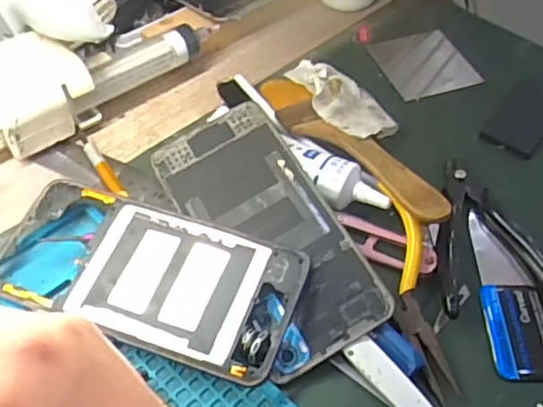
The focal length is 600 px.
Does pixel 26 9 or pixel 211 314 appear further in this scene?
pixel 26 9

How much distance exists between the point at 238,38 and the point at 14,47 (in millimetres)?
170

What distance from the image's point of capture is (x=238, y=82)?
0.42 metres

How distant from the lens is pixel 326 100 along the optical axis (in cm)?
40.4

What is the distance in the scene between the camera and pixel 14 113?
0.36m

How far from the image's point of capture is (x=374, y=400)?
29.1 centimetres

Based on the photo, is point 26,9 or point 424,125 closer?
point 26,9

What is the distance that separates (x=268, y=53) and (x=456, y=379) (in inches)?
11.04

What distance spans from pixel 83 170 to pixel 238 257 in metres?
0.13

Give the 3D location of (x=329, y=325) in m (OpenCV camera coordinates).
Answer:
(0.030, 0.062, 0.303)

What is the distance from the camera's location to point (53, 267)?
338mm

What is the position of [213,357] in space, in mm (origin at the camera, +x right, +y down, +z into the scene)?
(-28, 74, 288)

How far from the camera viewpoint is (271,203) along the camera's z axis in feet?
1.11

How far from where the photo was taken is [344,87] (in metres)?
0.41

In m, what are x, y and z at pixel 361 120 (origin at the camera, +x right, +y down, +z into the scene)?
(0.060, -0.055, 0.394)

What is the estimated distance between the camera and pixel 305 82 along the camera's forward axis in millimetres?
418

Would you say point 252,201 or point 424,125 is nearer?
point 252,201

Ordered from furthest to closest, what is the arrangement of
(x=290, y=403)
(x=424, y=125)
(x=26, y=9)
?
(x=424, y=125) > (x=26, y=9) > (x=290, y=403)

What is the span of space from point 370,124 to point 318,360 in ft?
0.54

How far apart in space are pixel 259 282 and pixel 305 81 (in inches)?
6.72

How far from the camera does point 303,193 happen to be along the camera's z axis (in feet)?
1.11

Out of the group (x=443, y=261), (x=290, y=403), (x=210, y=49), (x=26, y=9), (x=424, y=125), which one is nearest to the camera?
(x=290, y=403)

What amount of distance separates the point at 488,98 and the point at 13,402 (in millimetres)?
380
